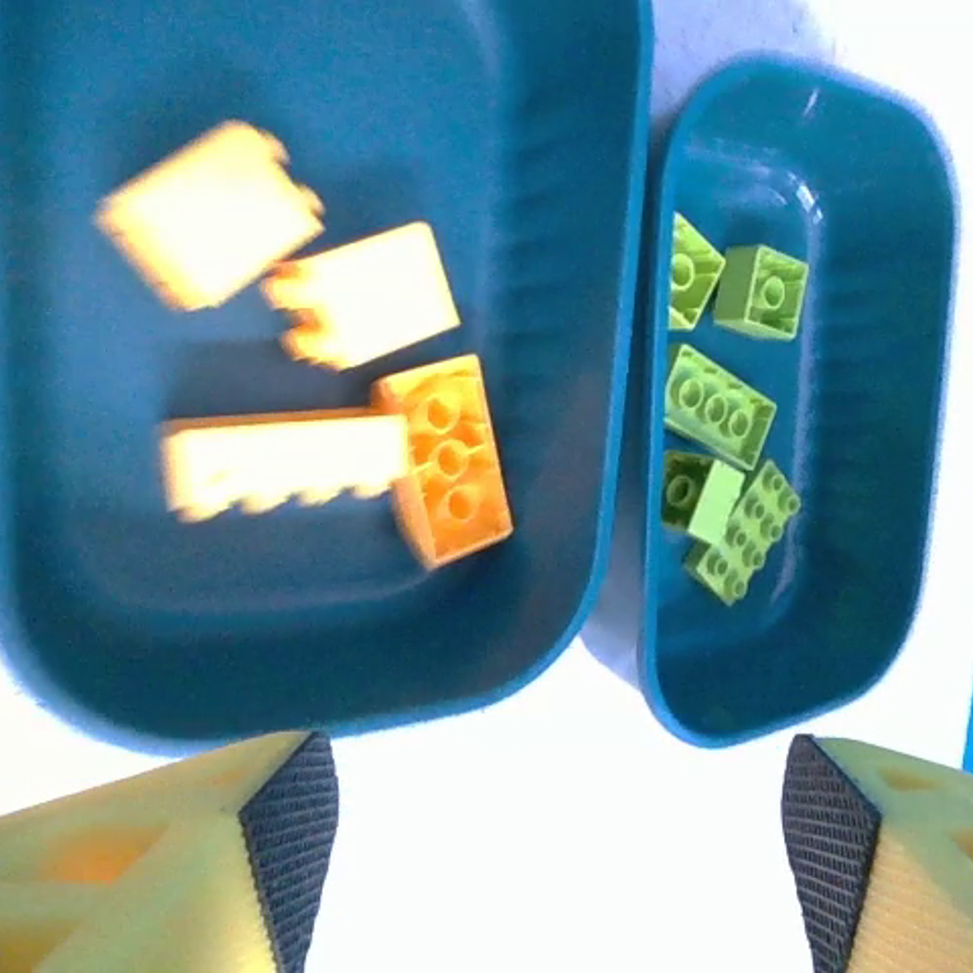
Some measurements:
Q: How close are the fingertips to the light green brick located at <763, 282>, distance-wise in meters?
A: around 0.276 m
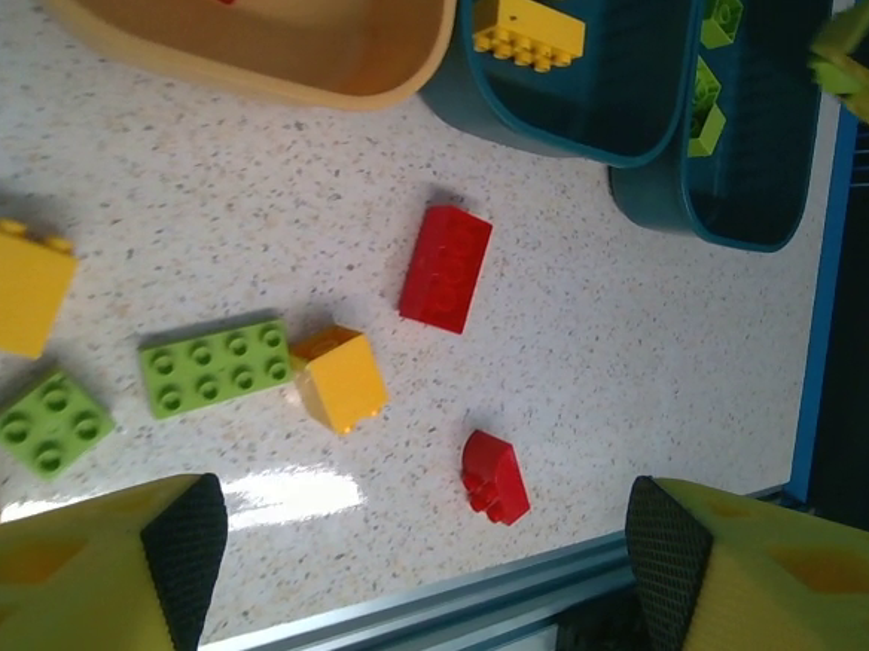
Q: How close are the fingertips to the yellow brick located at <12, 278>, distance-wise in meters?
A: around 0.178 m
